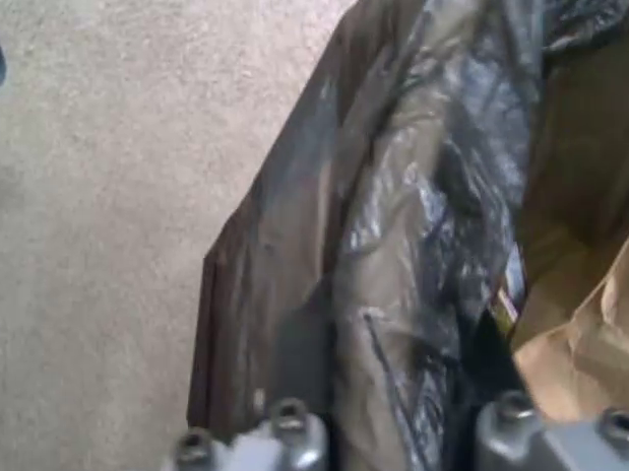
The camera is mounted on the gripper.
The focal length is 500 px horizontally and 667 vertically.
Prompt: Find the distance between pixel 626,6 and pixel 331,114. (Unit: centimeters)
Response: 10

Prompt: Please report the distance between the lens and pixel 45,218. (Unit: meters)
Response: 0.41

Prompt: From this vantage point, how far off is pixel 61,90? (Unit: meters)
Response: 0.44

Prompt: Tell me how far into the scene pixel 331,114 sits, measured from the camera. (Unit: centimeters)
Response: 15

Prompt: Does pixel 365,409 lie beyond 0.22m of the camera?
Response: nope

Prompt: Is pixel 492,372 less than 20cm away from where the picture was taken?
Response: yep

